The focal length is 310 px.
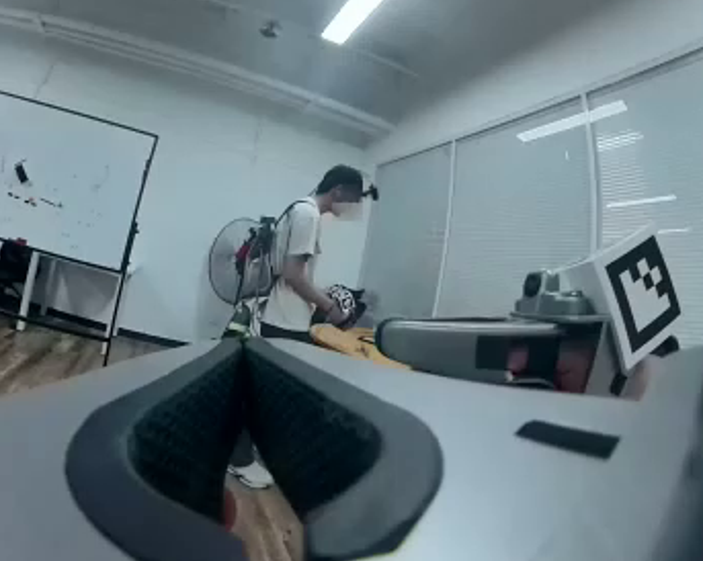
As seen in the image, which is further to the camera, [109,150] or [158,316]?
[158,316]

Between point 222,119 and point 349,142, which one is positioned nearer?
point 222,119

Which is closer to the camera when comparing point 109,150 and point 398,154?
point 109,150

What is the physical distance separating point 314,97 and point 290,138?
65.8cm

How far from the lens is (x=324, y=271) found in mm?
3420

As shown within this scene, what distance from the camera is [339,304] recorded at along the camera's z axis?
1.68 m

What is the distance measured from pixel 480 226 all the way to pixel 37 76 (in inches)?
173.54

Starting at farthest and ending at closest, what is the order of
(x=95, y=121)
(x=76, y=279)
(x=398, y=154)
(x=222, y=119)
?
(x=398, y=154)
(x=222, y=119)
(x=76, y=279)
(x=95, y=121)

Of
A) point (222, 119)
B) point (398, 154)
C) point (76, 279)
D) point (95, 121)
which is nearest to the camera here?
point (95, 121)

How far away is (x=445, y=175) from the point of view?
2.69m

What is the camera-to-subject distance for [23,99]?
91.1cm

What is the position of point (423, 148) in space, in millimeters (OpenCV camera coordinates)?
(752, -1234, 2942)

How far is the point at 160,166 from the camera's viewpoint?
8.180 ft

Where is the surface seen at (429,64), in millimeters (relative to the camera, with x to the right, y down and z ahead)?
(990, -2206, 2920)

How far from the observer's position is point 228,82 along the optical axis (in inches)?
95.63

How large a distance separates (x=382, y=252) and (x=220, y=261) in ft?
5.37

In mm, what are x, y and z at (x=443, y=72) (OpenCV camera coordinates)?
(1062, -1973, 2763)

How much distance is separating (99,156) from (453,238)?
2636mm

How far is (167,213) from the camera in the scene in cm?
259.8

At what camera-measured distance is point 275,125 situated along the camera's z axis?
3.15m

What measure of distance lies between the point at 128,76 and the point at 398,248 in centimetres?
335.0

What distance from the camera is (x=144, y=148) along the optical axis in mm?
1449

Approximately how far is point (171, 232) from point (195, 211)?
0.33m
